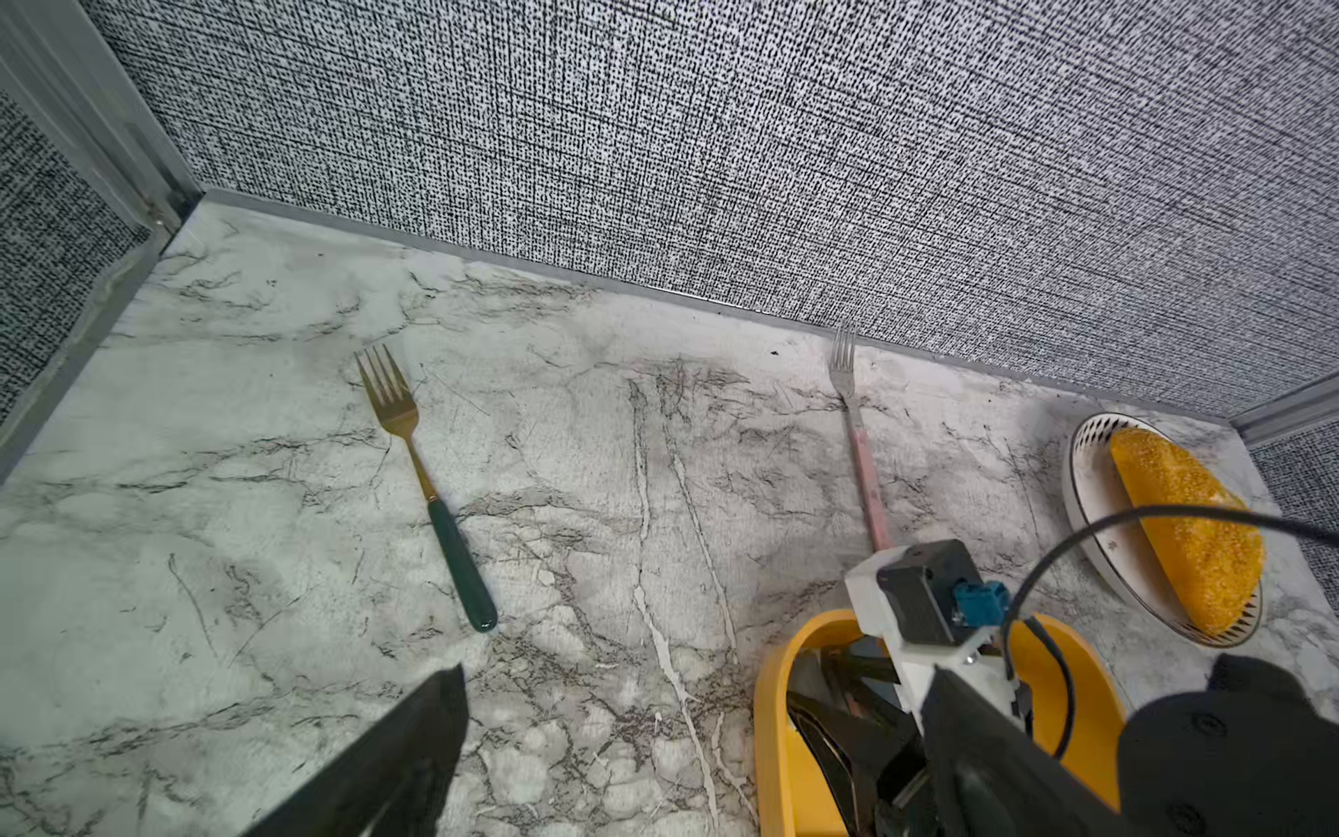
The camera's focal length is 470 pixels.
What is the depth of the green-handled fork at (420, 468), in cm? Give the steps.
Physical size ≈ 19.8 cm
Opposite edges: (371, 349), (487, 631)
Apparent size = √((487 − 371)² + (631 − 349)²) = 305 px
Distance from the camera = focal length × physical size ÷ apparent size = 470 × 19.8 ÷ 305 = 30.5 cm
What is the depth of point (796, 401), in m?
0.410
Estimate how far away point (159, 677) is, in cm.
23.1
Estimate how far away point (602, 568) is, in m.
0.308
